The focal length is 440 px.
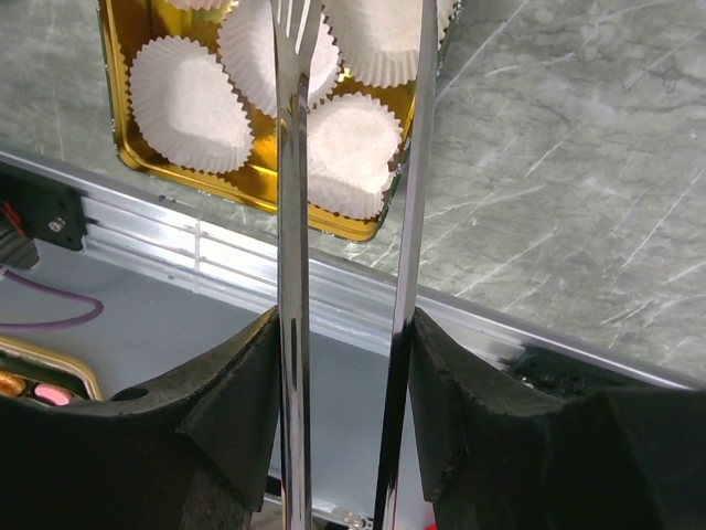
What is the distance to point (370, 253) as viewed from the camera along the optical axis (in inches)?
13.72

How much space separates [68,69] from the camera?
29.4 centimetres

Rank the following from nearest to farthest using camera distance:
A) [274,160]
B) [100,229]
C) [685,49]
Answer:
1. [685,49]
2. [274,160]
3. [100,229]

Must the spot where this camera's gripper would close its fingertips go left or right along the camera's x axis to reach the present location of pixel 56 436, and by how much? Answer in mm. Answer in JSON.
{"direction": "left", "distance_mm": 26}

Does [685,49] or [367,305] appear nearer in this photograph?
[685,49]

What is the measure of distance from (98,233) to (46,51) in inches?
6.20

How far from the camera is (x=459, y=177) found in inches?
11.47

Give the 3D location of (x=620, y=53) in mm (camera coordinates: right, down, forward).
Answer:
(138, -111, 228)

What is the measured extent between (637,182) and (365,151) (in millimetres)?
173

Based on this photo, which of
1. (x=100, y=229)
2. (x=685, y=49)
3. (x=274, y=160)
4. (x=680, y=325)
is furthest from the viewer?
(x=100, y=229)

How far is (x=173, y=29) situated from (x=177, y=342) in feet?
1.111

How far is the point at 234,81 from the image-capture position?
0.817ft

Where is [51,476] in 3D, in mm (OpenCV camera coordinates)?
(-31, 22, 43)

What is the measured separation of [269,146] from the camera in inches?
11.33

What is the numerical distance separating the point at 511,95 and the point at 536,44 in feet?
0.095

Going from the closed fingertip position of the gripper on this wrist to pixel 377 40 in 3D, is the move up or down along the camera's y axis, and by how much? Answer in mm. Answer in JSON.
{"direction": "up", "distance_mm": 141}

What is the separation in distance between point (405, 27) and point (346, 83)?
0.140ft

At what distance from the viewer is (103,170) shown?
346 mm

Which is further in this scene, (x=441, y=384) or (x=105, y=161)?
(x=105, y=161)

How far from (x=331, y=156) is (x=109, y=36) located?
13.8 cm

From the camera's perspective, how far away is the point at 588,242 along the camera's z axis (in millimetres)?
305

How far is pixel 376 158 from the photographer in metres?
0.281

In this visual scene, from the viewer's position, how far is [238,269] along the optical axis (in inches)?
15.25

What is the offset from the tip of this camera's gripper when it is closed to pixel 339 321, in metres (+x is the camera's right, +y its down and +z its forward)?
(-0.015, 0.037, 0.257)

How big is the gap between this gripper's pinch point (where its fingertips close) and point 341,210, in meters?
0.154

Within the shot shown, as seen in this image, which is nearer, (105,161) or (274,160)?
(274,160)

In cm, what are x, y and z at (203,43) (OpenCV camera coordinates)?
(-8.8, -12.3, 24.1)
